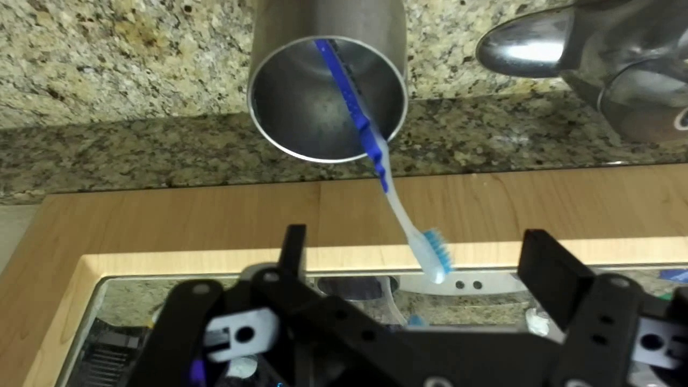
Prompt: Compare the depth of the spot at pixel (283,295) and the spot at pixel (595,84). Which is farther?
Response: spot at pixel (595,84)

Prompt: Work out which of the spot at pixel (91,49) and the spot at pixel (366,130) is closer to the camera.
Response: spot at pixel (366,130)

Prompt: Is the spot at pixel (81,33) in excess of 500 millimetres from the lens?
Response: no

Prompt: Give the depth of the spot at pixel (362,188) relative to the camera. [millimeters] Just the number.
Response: 280

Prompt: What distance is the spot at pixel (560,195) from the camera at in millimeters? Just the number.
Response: 255

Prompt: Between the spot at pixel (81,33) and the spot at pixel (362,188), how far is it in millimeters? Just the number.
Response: 239

